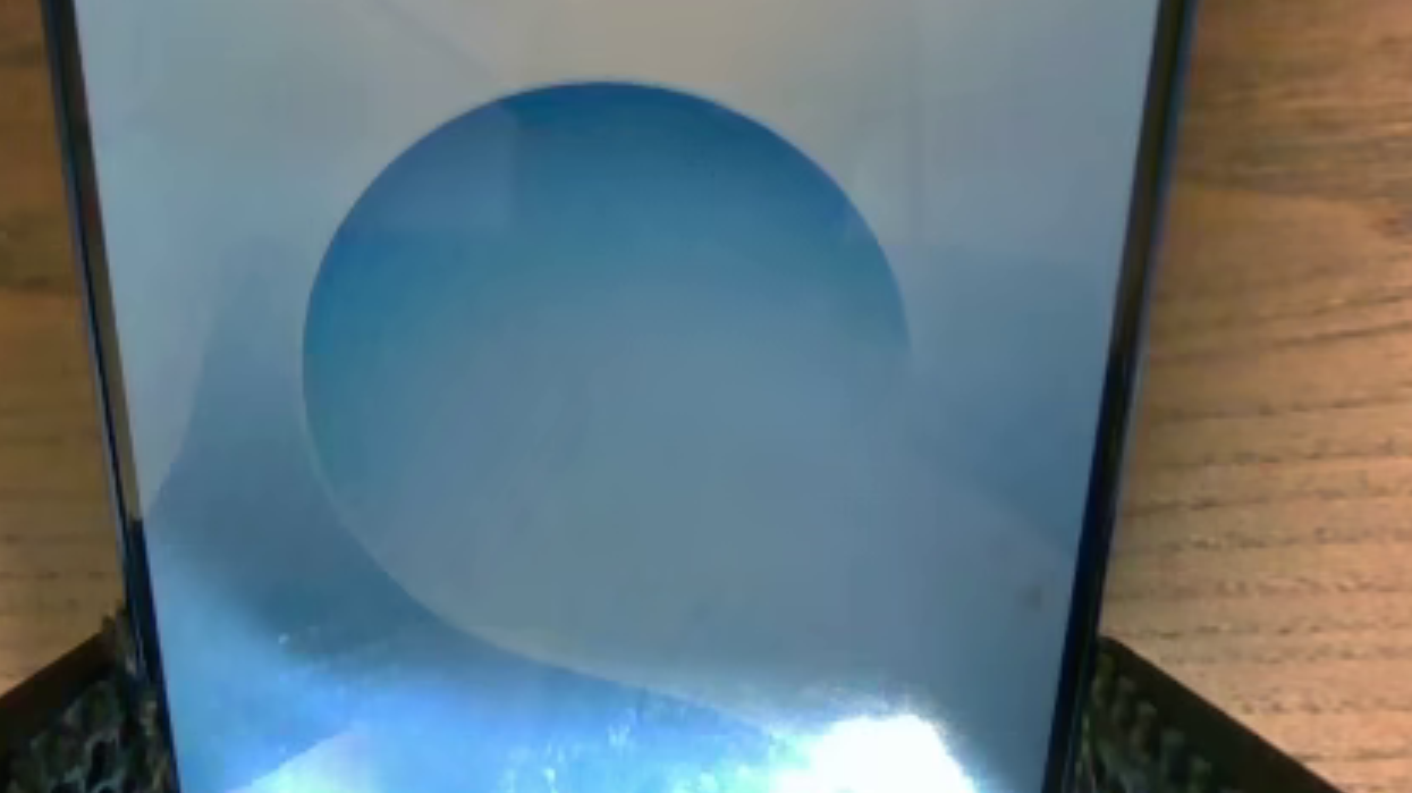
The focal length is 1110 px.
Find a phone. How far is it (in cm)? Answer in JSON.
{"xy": [617, 22], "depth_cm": 7.2}
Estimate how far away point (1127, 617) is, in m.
0.093
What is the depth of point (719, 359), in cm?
7.9
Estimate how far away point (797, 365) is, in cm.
7.9
